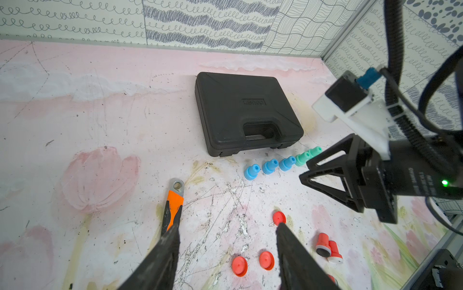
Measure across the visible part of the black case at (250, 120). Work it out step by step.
Physical size ≈ 18.3 cm
Edges: (244, 75), (254, 148)
Apparent size = √((254 - 244)² + (148 - 75)²) = 74 px
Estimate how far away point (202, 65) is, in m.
0.489
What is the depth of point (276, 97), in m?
0.418
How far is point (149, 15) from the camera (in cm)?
42.6
